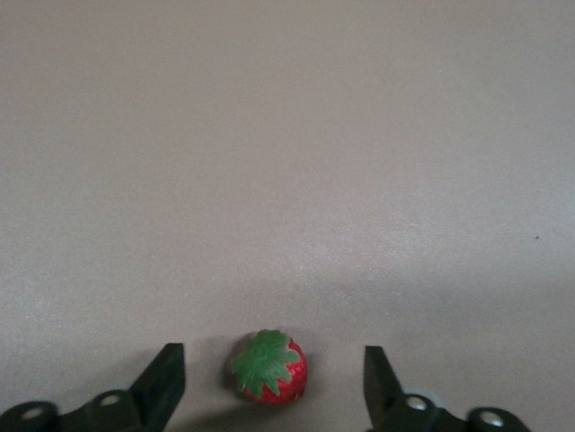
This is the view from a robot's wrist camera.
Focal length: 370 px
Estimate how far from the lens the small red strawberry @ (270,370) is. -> Approximately 0.150 meters
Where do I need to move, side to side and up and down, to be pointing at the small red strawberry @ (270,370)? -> 0.001 meters left / 0.007 meters up
